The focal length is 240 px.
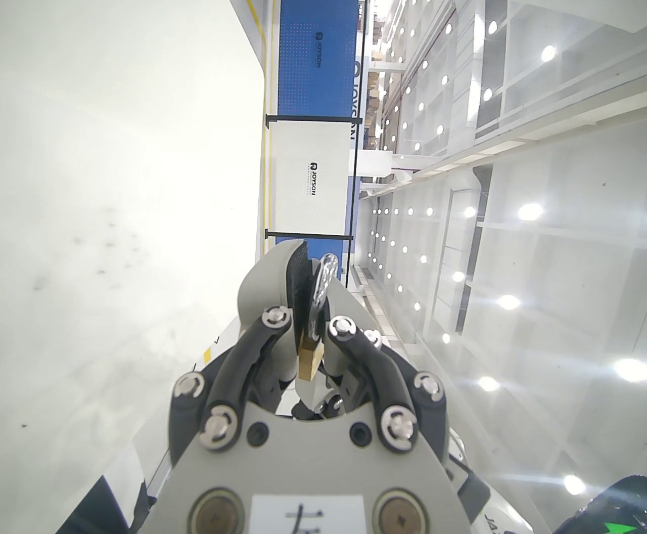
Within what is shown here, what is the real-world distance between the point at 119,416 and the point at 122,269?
0.522 ft

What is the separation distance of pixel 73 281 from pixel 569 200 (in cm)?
884.0

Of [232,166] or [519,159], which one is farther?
[519,159]

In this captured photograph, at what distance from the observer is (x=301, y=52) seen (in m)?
2.654

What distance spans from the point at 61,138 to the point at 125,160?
5.9 centimetres

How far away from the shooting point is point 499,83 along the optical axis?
669.6cm

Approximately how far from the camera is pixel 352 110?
2.740 meters

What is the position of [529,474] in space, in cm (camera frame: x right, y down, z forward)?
(582.7, 557.3, 579.2)

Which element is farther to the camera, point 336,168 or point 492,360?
point 492,360

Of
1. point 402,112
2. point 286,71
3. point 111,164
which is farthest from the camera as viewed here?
point 402,112

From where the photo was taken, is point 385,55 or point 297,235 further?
point 385,55

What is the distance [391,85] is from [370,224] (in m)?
6.525

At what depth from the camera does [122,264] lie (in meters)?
0.224

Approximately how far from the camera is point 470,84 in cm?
741.3

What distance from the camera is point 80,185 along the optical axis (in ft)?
0.567

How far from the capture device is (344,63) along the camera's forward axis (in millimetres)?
2634

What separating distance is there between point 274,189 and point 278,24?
1.879 metres

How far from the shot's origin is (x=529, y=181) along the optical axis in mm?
6770

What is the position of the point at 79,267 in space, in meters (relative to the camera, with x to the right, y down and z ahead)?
(-0.186, -0.001, 0.181)

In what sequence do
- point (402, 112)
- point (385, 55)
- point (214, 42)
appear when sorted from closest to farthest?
point (214, 42) < point (385, 55) < point (402, 112)

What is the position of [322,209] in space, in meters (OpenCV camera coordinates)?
(0.111, -0.751, 3.078)

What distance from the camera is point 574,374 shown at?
5342mm

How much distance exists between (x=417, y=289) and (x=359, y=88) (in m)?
9.913
